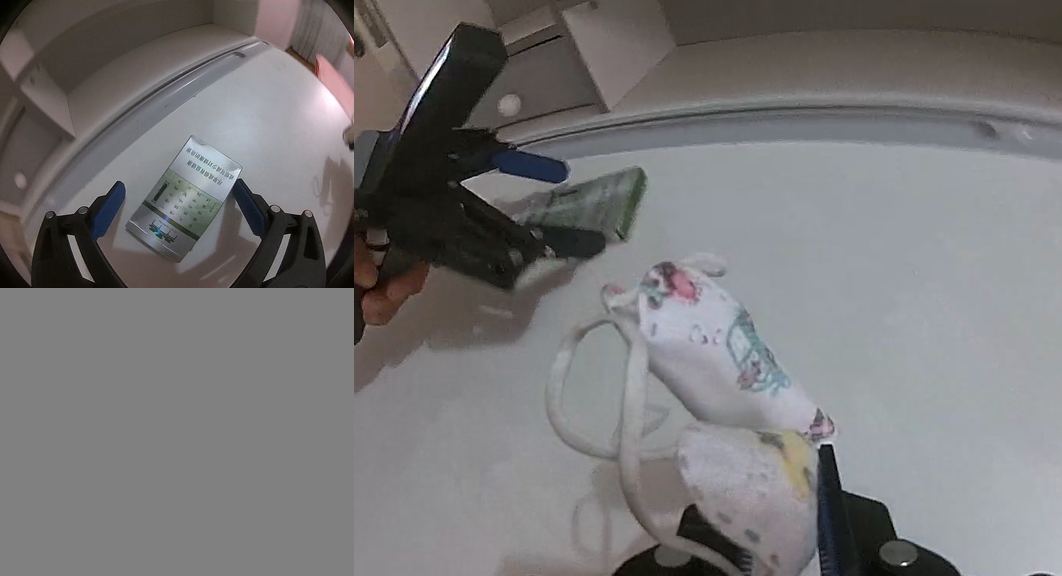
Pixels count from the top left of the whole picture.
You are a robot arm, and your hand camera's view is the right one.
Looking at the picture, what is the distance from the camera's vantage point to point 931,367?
16.5 centimetres

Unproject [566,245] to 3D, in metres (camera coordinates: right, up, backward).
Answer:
(-0.074, 0.023, -0.240)

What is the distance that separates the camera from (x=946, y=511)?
0.426 ft

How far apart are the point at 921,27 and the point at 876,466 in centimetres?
40.6

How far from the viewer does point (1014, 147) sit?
9.07 inches

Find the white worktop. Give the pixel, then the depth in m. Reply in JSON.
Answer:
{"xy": [1014, 323], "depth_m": 0.164}

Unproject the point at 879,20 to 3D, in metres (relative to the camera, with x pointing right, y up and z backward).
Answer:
(0.150, 0.262, -0.382)

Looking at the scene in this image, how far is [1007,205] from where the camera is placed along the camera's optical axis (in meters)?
0.204

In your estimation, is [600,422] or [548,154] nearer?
[600,422]

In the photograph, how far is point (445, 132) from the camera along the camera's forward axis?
188 millimetres

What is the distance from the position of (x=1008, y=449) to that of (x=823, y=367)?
0.258 ft

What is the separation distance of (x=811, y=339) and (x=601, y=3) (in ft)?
1.214

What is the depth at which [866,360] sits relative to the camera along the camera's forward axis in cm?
17.7

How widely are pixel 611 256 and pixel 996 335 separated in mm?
204

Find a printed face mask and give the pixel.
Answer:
[737,384]

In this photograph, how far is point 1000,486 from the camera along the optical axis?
0.418 ft

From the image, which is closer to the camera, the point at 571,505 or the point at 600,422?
the point at 571,505

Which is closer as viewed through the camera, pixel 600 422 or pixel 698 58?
pixel 600 422

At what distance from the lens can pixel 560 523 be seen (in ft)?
0.573
